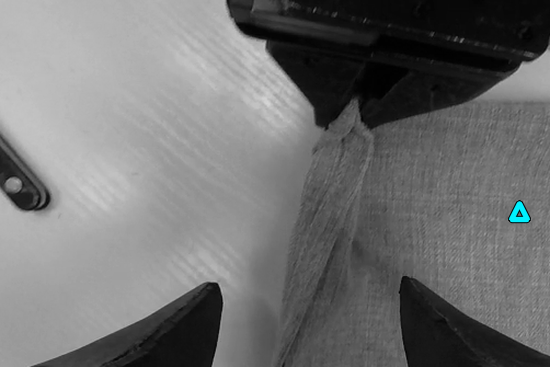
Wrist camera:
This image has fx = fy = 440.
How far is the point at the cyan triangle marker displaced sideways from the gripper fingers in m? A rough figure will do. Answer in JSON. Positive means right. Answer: {"right_m": 0.09}
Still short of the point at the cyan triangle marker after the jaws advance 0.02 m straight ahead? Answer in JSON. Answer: {"answer": true}
